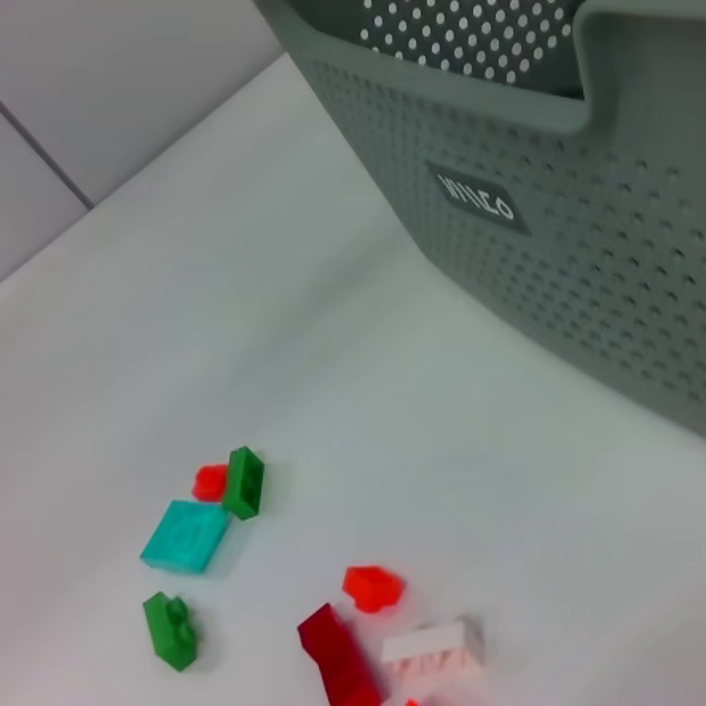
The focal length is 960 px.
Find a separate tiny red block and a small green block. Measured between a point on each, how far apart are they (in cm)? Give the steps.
Separate tiny red block: at (372, 587), depth ≈ 35.2 cm
Small green block: at (174, 641), depth ≈ 38.5 cm
Gap across the image ≈ 8.5 cm
Depth gap = 38.5 − 35.2 = 3.3 cm
Distance = √(gap across the image² + depth gap²) = √(8.5² + 3.3²) = 9.1 cm
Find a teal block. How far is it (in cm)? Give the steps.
Pixel: (188, 534)
Edges: (169, 569), (202, 504)
Size in the image = √((202 − 169)² + (569 − 504)²) = 73 px
Physical size ≈ 3.2 cm
Distance = focal length × physical size / size in the image = 960 × 3.2 / 73 = 42.1 cm
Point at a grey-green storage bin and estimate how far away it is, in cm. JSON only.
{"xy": [684, 228], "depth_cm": 24.0}
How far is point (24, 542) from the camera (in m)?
0.514
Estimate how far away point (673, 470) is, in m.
0.338
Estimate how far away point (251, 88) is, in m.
0.803
